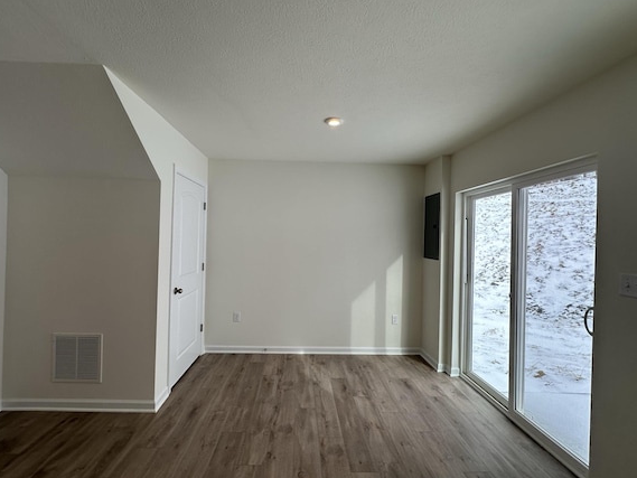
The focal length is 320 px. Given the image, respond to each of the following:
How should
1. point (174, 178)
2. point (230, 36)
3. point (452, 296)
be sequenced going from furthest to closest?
point (452, 296), point (174, 178), point (230, 36)

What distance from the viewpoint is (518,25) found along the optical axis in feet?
4.66

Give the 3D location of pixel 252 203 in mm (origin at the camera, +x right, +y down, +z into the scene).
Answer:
(-813, -439, 3927)

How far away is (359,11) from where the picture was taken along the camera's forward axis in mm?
1339

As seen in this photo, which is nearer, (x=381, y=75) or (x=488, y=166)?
(x=381, y=75)

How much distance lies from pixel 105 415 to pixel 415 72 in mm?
3238

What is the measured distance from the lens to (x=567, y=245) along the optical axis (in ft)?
7.17

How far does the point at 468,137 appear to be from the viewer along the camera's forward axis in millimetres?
2958

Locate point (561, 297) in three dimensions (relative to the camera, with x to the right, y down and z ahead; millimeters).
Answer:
(1614, 387, 2212)

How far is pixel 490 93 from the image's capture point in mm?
2064

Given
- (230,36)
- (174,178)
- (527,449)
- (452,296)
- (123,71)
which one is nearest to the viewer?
(230,36)

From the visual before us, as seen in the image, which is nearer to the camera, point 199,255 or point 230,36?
point 230,36

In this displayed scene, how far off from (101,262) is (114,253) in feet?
0.42

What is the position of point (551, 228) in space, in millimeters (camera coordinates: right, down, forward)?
(1624, -71, 2319)

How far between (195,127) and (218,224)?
1382mm

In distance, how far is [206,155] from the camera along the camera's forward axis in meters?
3.71

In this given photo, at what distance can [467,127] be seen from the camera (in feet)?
8.79

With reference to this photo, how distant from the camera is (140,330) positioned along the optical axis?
2534 mm

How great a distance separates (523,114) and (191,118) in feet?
8.26

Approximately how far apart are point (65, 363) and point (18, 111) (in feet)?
6.14

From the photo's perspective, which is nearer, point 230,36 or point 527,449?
point 230,36

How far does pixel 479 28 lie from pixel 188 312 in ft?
10.7

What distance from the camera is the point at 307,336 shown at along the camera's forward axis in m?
3.96
